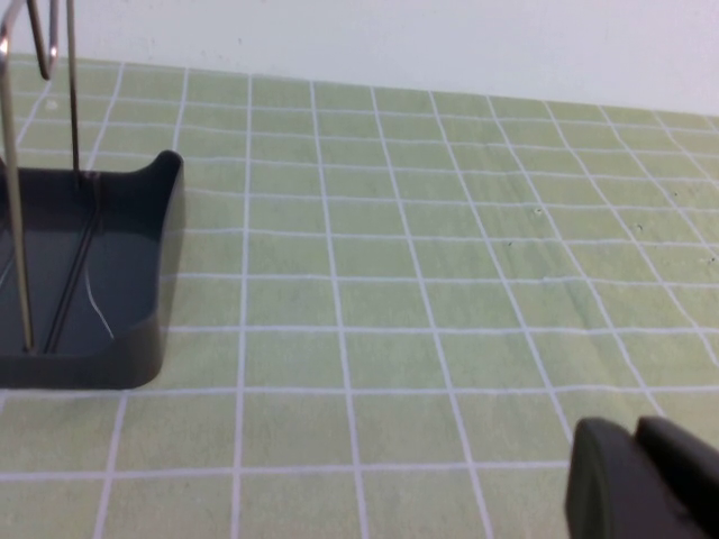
Between the spot at (545, 229) and the rack at pixel (114, 271), the lens is nearest to the rack at pixel (114, 271).
Between the spot at (666, 512) and the spot at (81, 226), the lens is nearest to the spot at (666, 512).
Between the spot at (607, 396) and the spot at (217, 208), the lens is nearest to the spot at (607, 396).
The camera depth at the spot at (637, 280) is 22 inches.
From the lens, the spot at (69, 250) is about 19 inches away.
The spot at (607, 396) and the rack at pixel (114, 271) are 14 inches apart.
The spot at (217, 208) lies at a distance from the spot at (69, 250) of about 5 inches.
